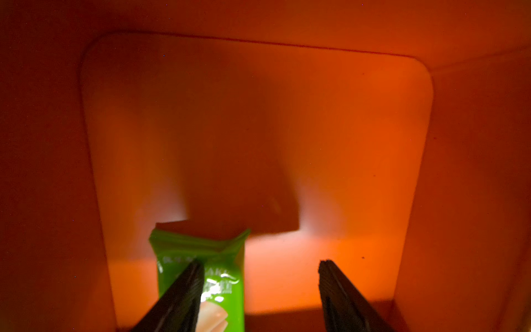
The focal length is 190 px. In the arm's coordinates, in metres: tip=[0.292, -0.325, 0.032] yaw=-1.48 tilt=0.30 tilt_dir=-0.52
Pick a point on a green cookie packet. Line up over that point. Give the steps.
Green cookie packet: pixel (176, 248)
Going straight down, the gripper lands at: (257, 245)
Gap right in the image ≈ -0.043 m
Gap up in the image ≈ 0.010 m
Image right, in the arm's axes = (cos(yaw), sin(yaw)) = (cos(-1.48), sin(-1.48)) = (0.091, -0.996)
Image up, in the arm's axes = (-sin(yaw), cos(yaw)) = (0.996, 0.091)
Move = gap right * image right + gap up * image up = -0.043 * (0.091, -0.996) + 0.010 * (0.996, 0.091) = (0.006, 0.044) m
Target = tip + move = (0.292, -0.325) + (0.006, 0.044) = (0.298, -0.281) m
Distance to move = sqrt(0.006^2 + 0.044^2) = 0.044 m
Lined up to begin with (within 0.02 m)? 0.044 >= 0.02, so no
